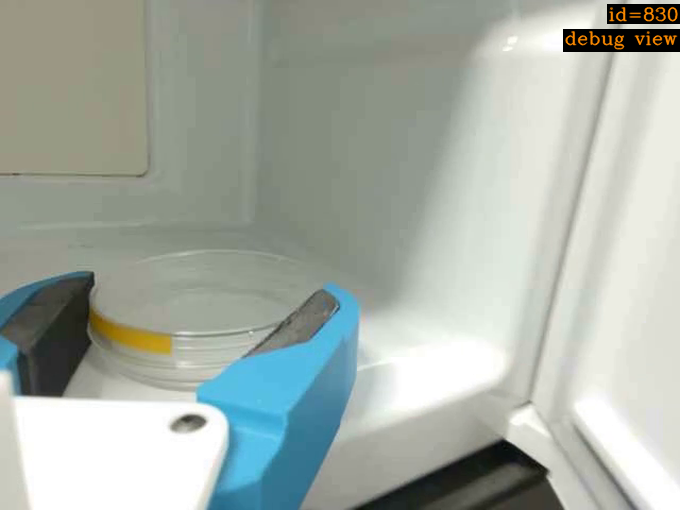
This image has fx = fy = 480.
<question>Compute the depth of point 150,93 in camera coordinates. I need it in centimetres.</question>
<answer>33.5 cm</answer>
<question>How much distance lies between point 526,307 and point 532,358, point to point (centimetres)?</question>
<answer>2.6 cm</answer>
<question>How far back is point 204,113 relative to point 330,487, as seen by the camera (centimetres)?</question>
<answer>18.2 cm</answer>
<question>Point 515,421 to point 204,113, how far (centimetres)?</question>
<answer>29.2 cm</answer>
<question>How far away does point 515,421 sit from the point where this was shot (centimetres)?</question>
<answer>21.9 cm</answer>
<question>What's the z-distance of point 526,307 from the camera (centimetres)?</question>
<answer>20.9 cm</answer>
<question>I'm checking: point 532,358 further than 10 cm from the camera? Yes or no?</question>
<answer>yes</answer>
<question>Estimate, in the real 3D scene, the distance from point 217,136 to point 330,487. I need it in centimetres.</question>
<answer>27.6 cm</answer>
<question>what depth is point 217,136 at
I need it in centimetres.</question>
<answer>37.0 cm</answer>
